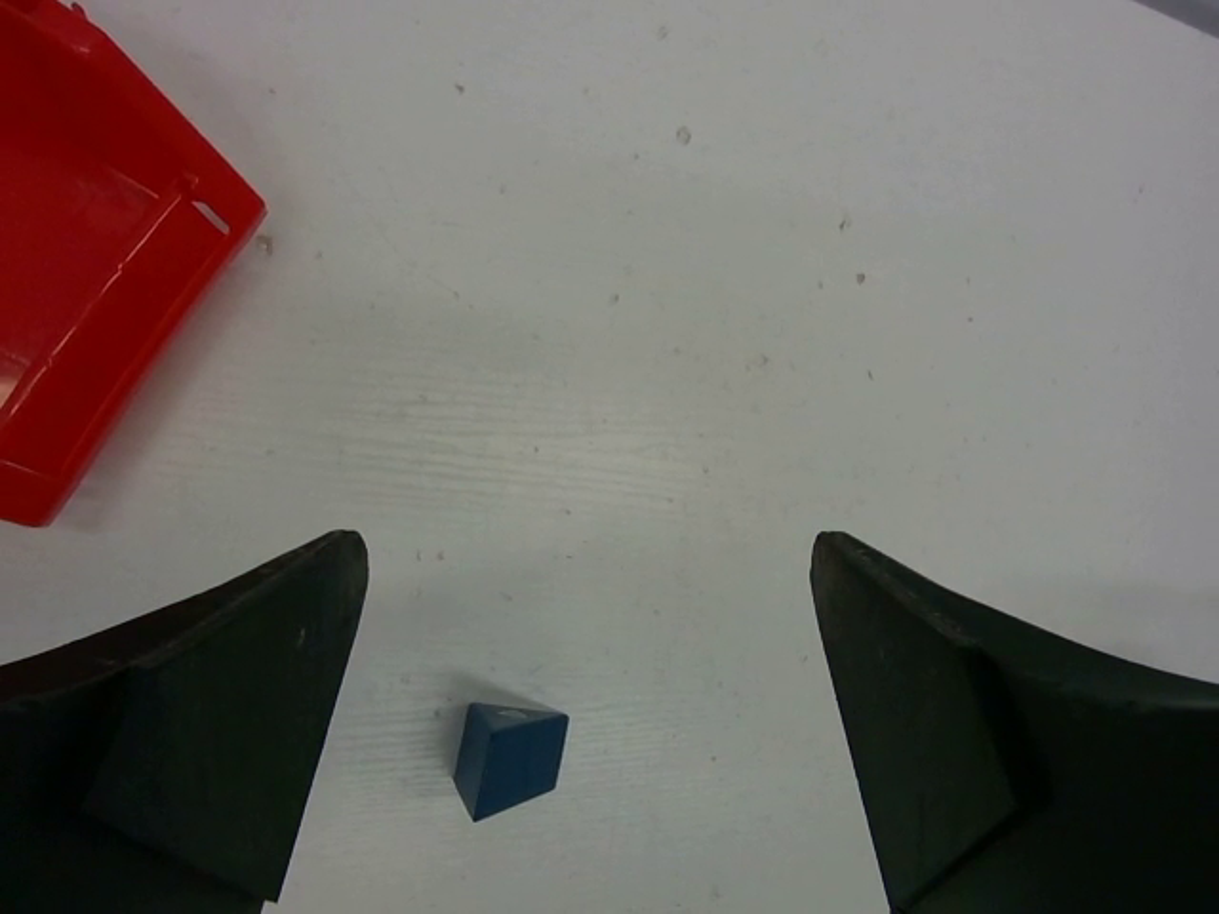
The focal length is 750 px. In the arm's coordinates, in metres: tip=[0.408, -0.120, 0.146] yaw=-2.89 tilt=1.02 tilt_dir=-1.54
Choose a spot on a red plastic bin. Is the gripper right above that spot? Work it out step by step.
Red plastic bin: at (96, 238)
Where the gripper would land: (467, 576)
Gap right in the image ~ -0.126 m
Gap up in the image ~ 0.110 m
Image right, in the arm's axes = (cos(yaw), sin(yaw)) = (cos(-2.89), sin(-2.89)) = (-0.969, -0.249)
Image up, in the arm's axes = (-sin(yaw), cos(yaw)) = (0.249, -0.969)
Move = gap right * image right + gap up * image up = -0.126 * (-0.969, -0.249) + 0.110 * (0.249, -0.969) = (0.149, -0.075) m
Goal = tip + move = (0.408, -0.120) + (0.149, -0.075) = (0.557, -0.195) m
Length of the move = sqrt(0.149**2 + (-0.075)**2) = 0.167 m
Lined up (within 0.02 m)? 0.167 >= 0.02, so no
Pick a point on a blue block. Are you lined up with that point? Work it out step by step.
Blue block: at (509, 753)
Where the gripper would land: (467, 576)
Gap right in the image ~ 0.012 m
Gap up in the image ~ -0.059 m
Image right, in the arm's axes = (cos(yaw), sin(yaw)) = (cos(-2.89), sin(-2.89)) = (-0.969, -0.249)
Image up, in the arm's axes = (-sin(yaw), cos(yaw)) = (0.249, -0.969)
Move = gap right * image right + gap up * image up = 0.012 * (-0.969, -0.249) + (-0.059) * (0.249, -0.969) = (-0.026, 0.054) m
Goal = tip + move = (0.408, -0.120) + (-0.026, 0.054) = (0.382, -0.066) m
Length of the move = sqrt((-0.026)**2 + 0.054**2) = 0.060 m
Lined up (within 0.02 m)? 0.060 >= 0.02, so no
